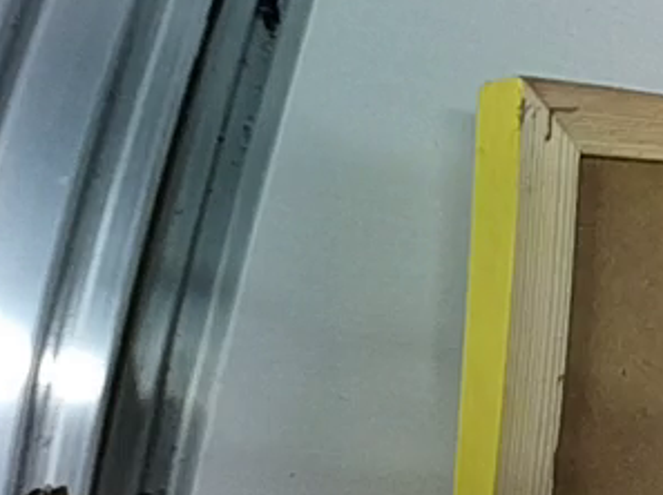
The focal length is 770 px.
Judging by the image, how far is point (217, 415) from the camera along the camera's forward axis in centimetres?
19.5

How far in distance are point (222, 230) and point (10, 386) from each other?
0.07 meters

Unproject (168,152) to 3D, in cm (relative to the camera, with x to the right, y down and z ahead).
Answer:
(-4.1, -2.3, 19.1)

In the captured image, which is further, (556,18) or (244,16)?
(556,18)

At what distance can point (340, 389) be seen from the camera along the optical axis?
20.4cm

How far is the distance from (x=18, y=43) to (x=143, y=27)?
0.106 feet

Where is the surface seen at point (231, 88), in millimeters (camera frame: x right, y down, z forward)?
(-27, -42, 199)

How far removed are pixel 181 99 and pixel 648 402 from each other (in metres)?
0.14

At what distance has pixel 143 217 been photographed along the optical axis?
187mm

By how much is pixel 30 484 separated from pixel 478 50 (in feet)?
0.57

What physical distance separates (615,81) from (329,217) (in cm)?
10.6

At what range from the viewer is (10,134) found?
0.17 metres

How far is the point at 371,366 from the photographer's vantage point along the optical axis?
0.21 meters

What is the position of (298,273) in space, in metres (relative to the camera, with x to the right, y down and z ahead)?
(-0.009, 0.007, 0.203)

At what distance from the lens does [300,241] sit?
20.4cm

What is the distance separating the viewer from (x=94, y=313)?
0.18 meters

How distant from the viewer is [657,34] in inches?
9.40

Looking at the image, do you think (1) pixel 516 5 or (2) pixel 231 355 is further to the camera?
(1) pixel 516 5

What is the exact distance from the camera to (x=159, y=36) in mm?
188

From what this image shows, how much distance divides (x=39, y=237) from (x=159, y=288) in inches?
1.30
